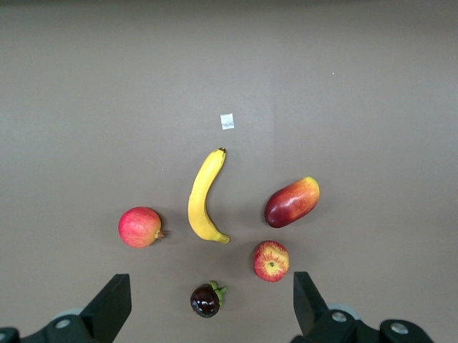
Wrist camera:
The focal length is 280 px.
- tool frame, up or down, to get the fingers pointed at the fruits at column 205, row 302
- down
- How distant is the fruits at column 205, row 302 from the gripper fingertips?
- approx. 15.3 inches
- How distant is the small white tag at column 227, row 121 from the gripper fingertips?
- approx. 16.6 inches
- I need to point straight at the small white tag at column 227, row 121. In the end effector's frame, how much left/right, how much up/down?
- right by 0.1 inches / up by 5.2 inches
